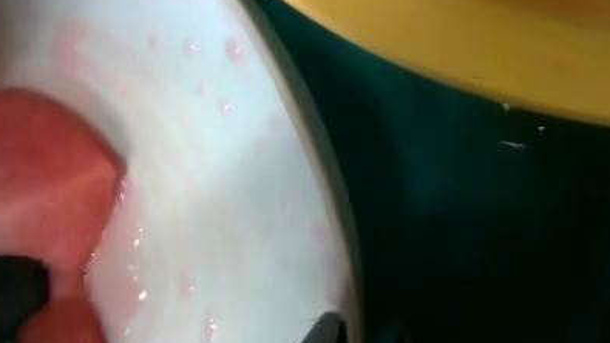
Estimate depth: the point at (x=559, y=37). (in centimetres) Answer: ~6.4 centimetres
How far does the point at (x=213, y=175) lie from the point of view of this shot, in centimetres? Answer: ~10.7 centimetres
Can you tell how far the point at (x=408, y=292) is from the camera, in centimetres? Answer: ~9.6 centimetres
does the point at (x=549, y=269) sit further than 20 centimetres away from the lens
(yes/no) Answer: no
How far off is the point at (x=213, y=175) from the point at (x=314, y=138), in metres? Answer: ~0.026 metres
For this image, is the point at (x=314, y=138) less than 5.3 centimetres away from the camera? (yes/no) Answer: no
